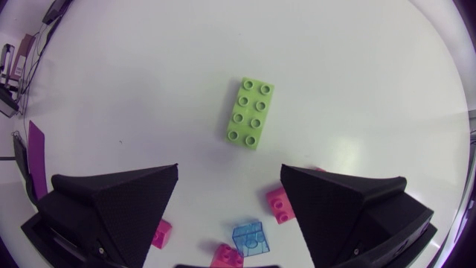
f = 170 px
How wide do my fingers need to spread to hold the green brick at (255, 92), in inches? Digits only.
1.2
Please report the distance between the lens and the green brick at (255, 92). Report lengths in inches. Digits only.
6.0
